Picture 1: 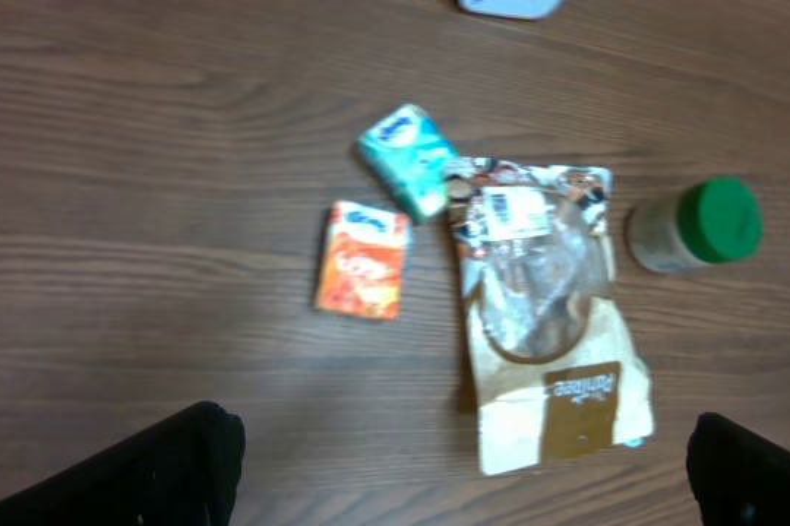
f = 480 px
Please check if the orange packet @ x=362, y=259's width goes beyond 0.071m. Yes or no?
No

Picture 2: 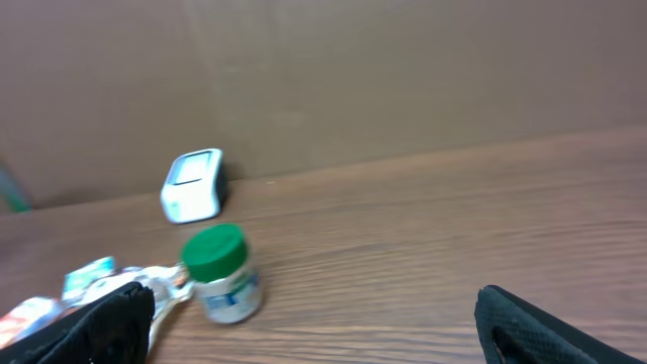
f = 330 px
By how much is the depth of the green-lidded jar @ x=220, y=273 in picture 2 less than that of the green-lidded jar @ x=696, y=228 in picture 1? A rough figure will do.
0.05m

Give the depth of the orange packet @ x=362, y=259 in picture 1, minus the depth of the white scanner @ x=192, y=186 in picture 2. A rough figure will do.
-0.24m

